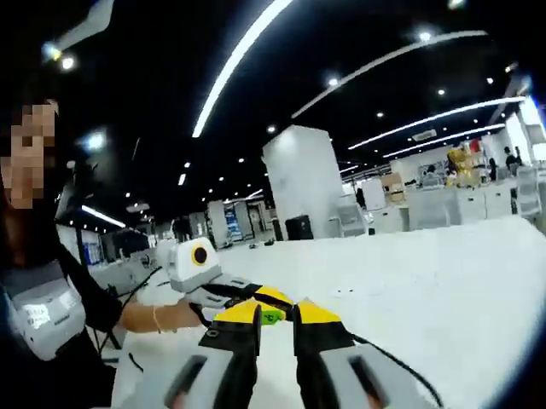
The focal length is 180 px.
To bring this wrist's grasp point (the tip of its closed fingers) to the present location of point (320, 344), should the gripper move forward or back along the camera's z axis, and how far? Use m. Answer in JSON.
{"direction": "back", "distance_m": 0.069}

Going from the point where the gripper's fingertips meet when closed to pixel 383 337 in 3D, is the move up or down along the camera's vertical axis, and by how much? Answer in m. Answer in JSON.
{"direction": "down", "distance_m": 0.144}

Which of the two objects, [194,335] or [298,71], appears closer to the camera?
[194,335]

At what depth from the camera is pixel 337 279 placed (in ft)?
1.686

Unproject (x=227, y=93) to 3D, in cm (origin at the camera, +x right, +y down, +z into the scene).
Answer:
(-75.0, -192.8, 225.4)

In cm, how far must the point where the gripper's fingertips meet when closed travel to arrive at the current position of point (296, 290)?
43.3

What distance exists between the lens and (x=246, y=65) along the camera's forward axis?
5.813 ft

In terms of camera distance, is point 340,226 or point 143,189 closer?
point 340,226

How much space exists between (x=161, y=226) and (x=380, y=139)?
7.782 meters

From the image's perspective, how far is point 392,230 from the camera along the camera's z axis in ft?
6.360

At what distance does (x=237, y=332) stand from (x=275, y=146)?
365.7 centimetres

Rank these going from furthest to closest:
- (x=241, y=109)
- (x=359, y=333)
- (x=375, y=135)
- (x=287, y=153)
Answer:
(x=375, y=135) > (x=287, y=153) > (x=241, y=109) > (x=359, y=333)

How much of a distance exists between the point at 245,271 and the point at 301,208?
2402 mm

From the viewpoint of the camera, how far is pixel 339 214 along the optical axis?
2.581 metres

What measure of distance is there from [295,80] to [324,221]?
2.437 m

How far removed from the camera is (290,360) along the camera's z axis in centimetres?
22.7

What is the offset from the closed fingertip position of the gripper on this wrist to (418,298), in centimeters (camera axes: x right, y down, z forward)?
(28.5, 11.5, 12.7)

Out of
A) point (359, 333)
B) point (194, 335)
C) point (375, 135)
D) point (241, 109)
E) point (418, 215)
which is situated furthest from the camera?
point (375, 135)

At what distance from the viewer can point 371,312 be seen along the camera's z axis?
0.954 ft

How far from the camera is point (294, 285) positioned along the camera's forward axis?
0.561 m

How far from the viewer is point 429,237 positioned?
548 mm

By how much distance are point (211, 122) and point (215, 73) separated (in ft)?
3.711

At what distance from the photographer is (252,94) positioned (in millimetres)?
2417

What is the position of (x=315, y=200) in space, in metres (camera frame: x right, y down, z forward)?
(0.673, -0.269, 2.990)

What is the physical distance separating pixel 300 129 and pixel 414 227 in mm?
2708

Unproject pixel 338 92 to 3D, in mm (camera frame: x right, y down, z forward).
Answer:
(1131, -2240, 2530)

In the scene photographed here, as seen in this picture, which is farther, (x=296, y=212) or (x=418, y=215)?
(x=296, y=212)
